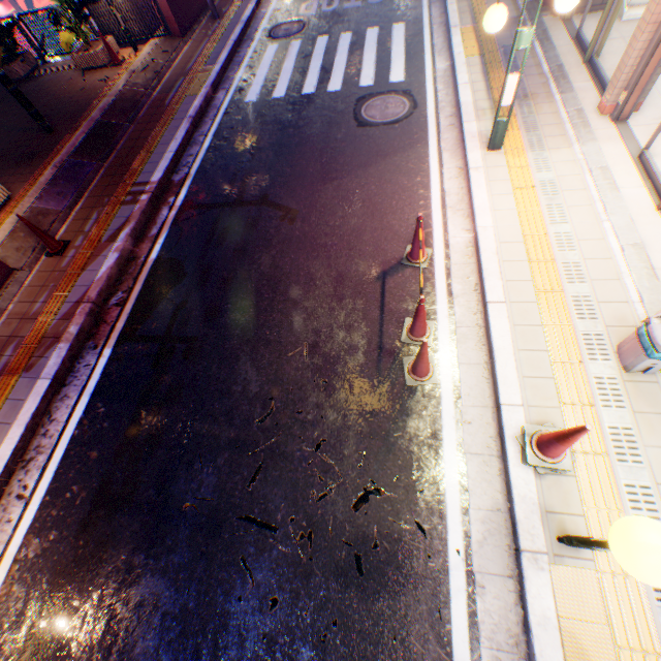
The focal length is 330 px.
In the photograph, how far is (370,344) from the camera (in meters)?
4.59

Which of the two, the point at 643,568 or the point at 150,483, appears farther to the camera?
the point at 150,483

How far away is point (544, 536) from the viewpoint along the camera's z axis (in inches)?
121

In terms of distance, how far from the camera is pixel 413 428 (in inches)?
156

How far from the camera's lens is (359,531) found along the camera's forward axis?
11.6 ft

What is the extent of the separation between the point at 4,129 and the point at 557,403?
14623 millimetres

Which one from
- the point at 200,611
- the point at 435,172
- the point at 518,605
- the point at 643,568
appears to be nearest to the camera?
the point at 643,568

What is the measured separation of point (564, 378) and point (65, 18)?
1595 centimetres

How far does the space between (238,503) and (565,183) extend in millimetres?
6540

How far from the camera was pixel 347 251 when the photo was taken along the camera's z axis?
5496 mm

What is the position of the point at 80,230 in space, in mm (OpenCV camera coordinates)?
(-5074, -2019, 6695)

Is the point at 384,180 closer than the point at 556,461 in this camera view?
No

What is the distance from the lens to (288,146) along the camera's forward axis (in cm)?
730

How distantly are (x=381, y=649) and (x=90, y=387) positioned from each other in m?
5.02

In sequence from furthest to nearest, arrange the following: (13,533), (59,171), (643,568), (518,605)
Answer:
1. (59,171)
2. (13,533)
3. (518,605)
4. (643,568)

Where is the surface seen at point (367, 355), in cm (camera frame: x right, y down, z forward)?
(50, 35, 451)

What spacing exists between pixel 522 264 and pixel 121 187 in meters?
7.98

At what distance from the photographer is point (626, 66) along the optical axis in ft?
16.7

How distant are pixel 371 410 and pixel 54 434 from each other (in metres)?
4.52

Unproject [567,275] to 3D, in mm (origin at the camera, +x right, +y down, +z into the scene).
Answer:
(3129, -729, 4363)

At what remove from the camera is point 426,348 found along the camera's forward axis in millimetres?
3656

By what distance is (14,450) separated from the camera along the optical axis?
4488mm

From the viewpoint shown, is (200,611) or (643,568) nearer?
(643,568)
